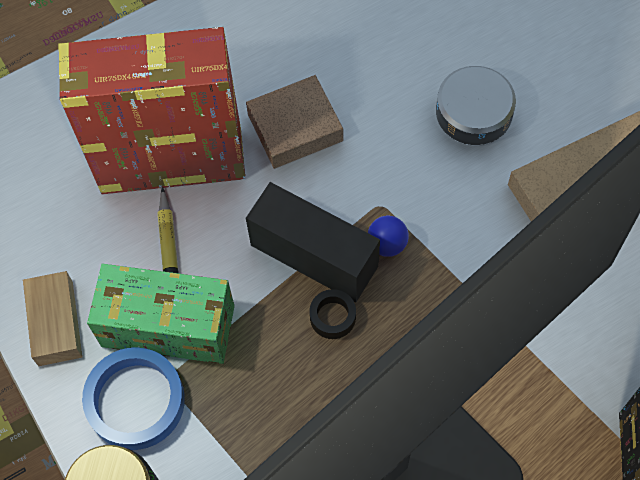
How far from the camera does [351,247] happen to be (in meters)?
1.162

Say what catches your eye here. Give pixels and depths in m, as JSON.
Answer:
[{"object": "box", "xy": [153, 109], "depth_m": 1.120}]

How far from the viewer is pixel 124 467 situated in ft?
3.341

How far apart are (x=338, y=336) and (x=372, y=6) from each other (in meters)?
0.409

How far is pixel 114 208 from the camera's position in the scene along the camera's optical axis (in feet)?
4.147

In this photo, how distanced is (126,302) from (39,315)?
107mm

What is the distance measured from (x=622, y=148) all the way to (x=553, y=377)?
0.475 meters

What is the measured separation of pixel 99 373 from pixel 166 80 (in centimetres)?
30.0

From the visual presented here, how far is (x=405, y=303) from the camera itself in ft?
3.976

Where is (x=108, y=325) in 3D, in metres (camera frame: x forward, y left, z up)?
(1.131, 0.204, -0.083)

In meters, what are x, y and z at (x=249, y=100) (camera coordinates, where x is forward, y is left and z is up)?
(1.280, 0.077, 0.153)

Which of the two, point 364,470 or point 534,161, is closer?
point 364,470

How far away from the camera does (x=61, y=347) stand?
117.1 centimetres

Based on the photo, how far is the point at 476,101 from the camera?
1.267 metres

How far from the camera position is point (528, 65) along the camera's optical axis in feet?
4.347

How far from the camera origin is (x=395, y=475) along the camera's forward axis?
3.635ft

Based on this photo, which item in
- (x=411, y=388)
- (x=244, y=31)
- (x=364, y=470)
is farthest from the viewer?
(x=244, y=31)

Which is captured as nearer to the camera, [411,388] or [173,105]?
[411,388]
